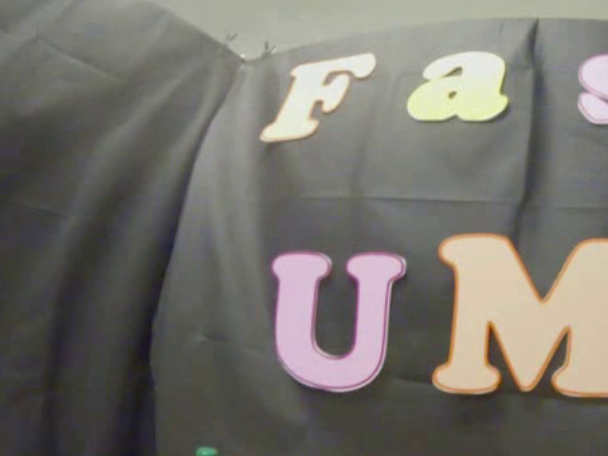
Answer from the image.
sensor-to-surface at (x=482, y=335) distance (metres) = 0.666
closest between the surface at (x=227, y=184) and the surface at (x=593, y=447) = surface at (x=593, y=447)
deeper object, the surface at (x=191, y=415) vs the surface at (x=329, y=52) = surface at (x=329, y=52)
